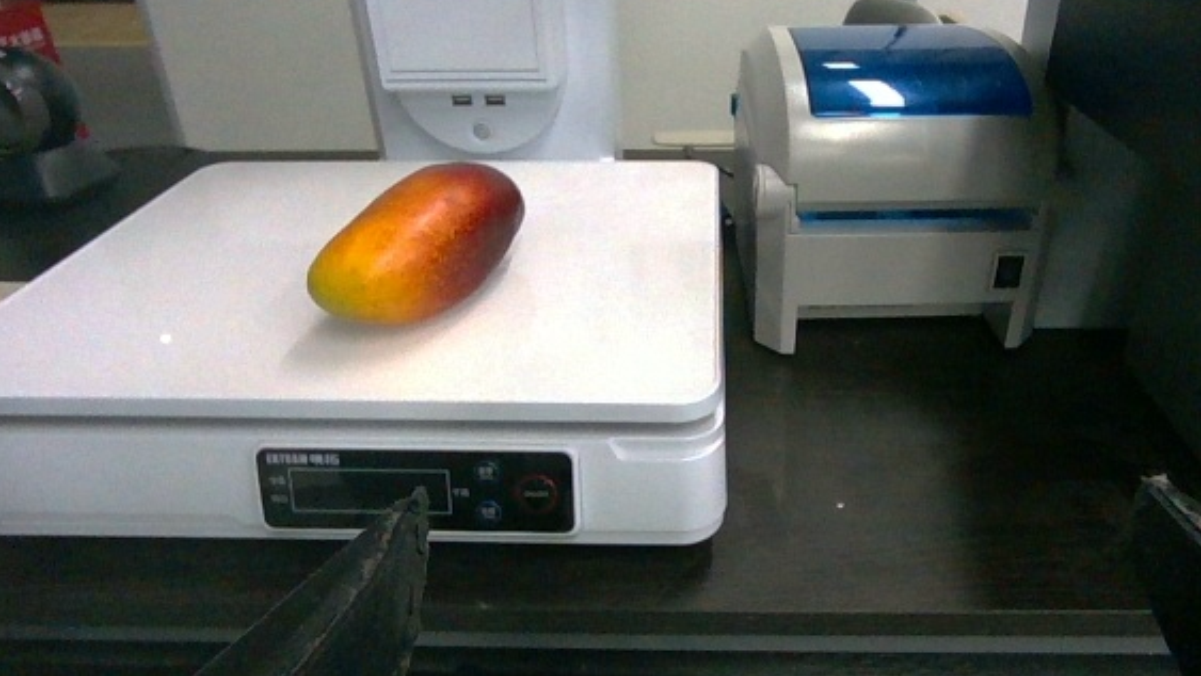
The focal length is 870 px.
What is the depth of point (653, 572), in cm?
38.4
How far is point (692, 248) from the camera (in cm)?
47.3
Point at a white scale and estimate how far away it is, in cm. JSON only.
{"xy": [483, 414], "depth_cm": 34.7}
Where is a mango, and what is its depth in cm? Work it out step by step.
Position in the image: (429, 239)
Opposite edges: (376, 200), (464, 299)
Apparent size = sqrt((464 - 376)**2 + (299 - 200)**2) = 132 px
Physical size ~ 5.7 cm
Depth = focal length * physical size / apparent size = 870 * 5.7 / 132 = 37.6 cm
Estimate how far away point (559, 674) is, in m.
0.385
